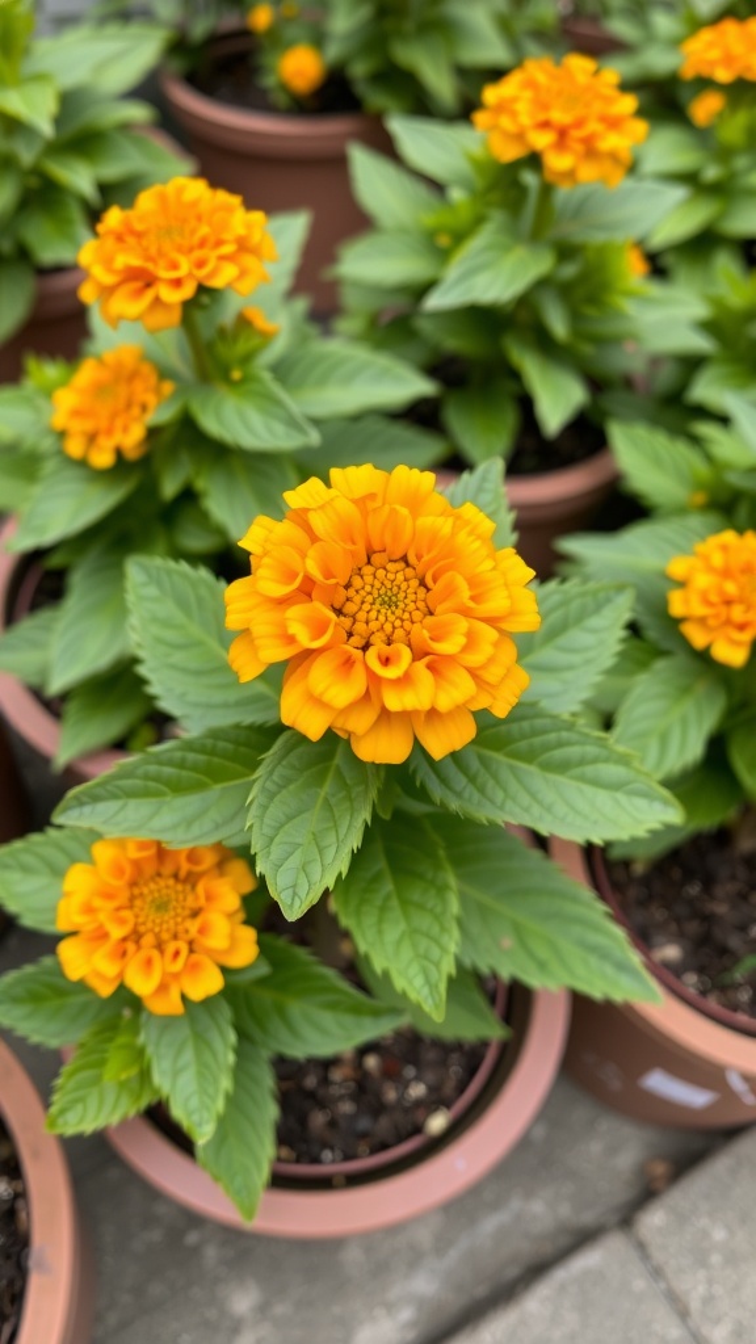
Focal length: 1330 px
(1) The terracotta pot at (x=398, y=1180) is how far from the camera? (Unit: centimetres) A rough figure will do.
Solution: Depth: 49 centimeters.
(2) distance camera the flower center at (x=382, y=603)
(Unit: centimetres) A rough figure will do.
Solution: Around 33 centimeters.
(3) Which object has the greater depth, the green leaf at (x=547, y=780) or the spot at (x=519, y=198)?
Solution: The spot at (x=519, y=198).
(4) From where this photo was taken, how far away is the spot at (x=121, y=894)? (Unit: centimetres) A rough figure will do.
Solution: The depth is 41 centimeters.
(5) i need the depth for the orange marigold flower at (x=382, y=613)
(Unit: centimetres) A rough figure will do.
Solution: Looks like 33 centimeters.
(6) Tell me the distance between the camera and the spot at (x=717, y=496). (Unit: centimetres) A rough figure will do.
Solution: Roughly 57 centimeters from the viewpoint.
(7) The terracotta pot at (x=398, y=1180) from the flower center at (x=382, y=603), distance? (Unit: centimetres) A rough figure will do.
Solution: Approximately 26 centimeters.
